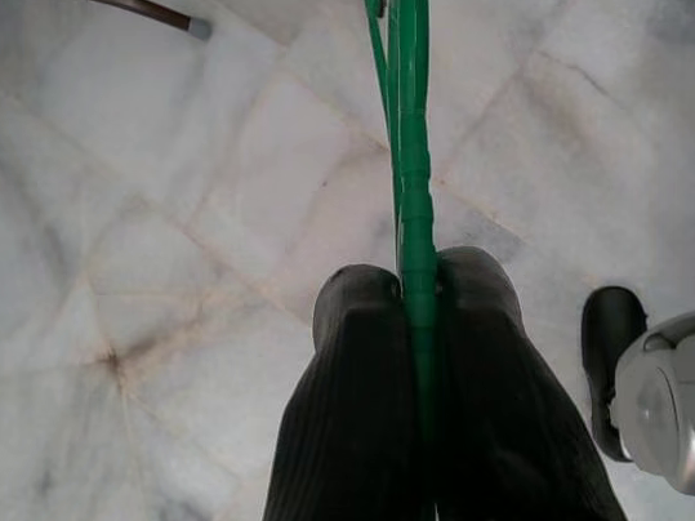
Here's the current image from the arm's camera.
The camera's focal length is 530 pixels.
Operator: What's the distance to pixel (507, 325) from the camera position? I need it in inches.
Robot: Roughly 2.7 inches.
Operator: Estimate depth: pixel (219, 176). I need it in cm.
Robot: Roughly 73.5 centimeters.
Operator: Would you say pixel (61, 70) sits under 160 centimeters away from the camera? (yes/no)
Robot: Yes.
